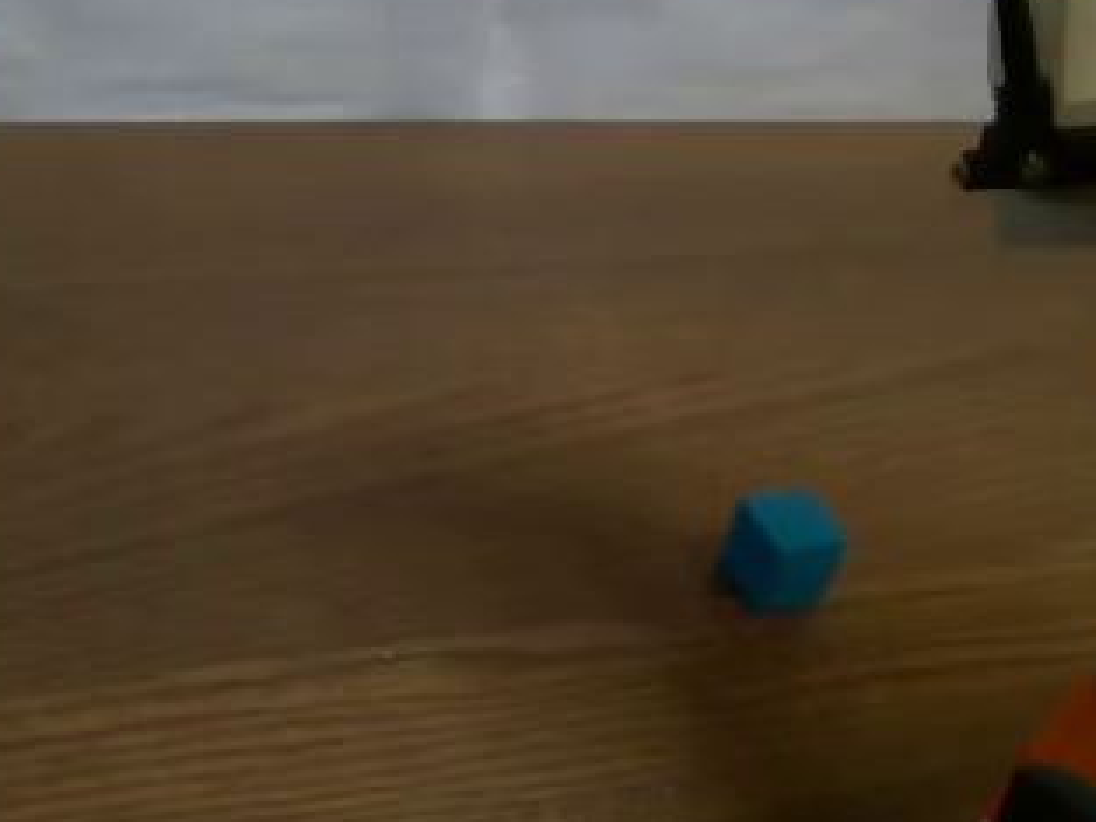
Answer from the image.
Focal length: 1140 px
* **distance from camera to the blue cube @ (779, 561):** 35.4 cm.
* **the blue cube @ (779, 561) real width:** 3.7 cm.
